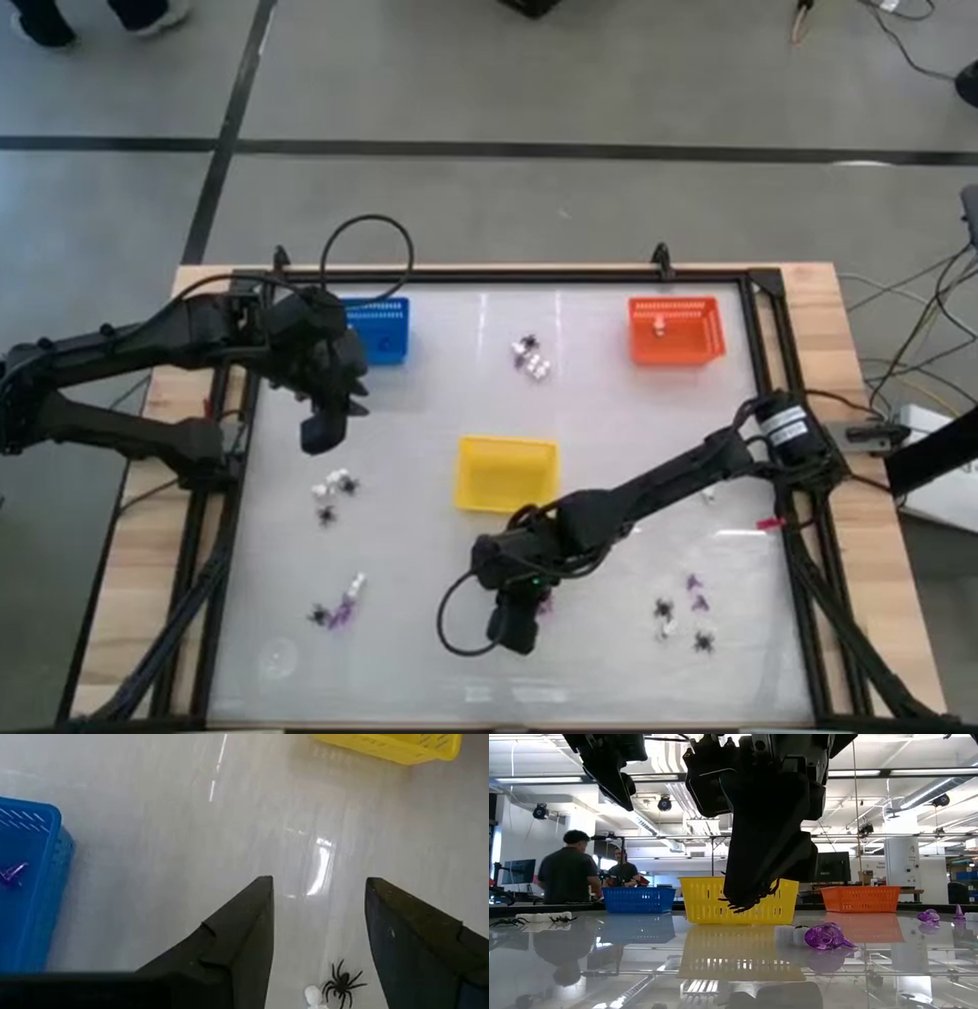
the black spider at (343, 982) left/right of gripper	right
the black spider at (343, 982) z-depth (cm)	29
